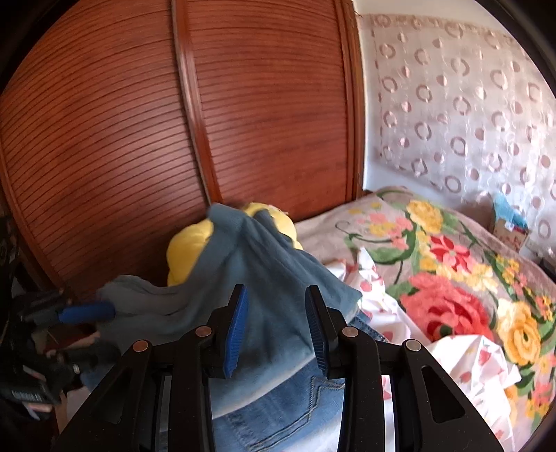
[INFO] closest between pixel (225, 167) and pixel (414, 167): Pixel (225, 167)
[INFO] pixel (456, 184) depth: 113.8 cm
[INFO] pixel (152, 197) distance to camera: 63.9 cm
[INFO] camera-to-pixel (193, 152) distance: 64.5 cm
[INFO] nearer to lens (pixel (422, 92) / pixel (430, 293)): Pixel (430, 293)
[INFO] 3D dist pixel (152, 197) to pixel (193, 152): 20.4 cm
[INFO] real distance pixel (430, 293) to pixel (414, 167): 135.7 cm
